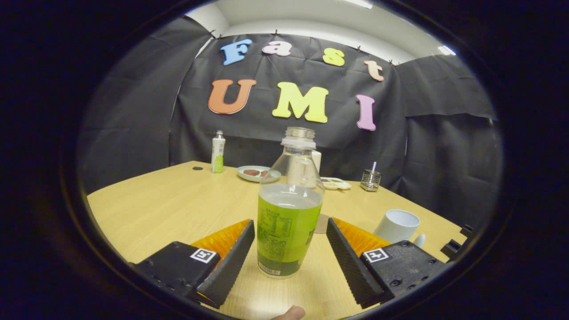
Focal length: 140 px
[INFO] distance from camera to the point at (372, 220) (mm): 314
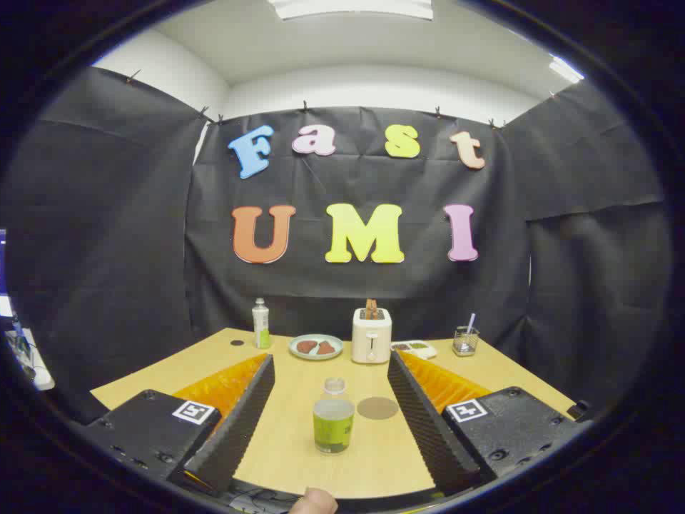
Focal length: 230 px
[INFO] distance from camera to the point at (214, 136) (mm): 1000
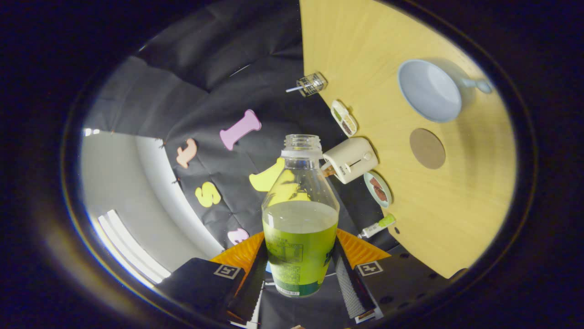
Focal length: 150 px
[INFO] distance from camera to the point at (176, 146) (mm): 890
